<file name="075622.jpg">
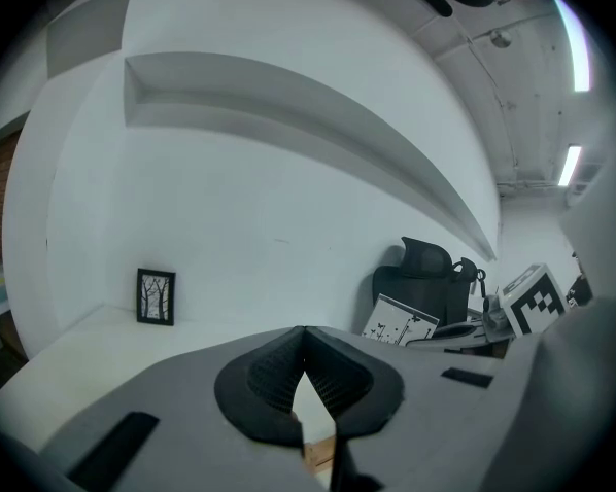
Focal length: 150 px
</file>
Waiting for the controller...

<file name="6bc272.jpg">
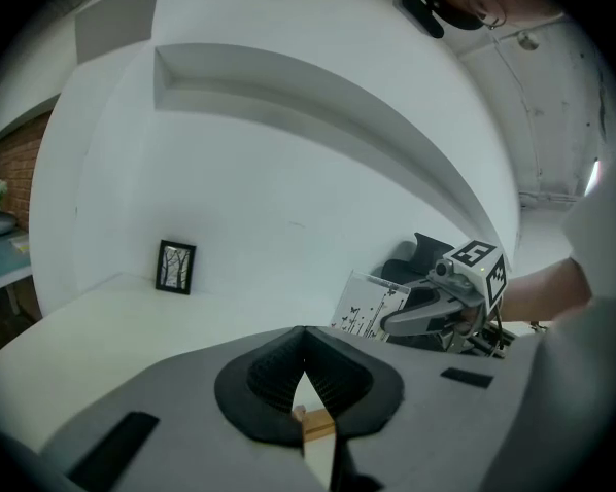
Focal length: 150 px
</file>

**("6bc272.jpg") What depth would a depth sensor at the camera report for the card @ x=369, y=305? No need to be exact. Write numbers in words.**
Sixteen centimetres

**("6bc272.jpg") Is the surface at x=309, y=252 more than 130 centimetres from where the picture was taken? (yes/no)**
No

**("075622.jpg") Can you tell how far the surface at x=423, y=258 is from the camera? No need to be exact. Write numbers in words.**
Fifty-nine centimetres

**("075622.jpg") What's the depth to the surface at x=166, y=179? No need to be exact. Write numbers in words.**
Thirty-two centimetres

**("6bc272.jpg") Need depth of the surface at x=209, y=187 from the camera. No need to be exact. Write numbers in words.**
Forty centimetres

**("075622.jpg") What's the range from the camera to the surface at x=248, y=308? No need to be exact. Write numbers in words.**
Forty-four centimetres

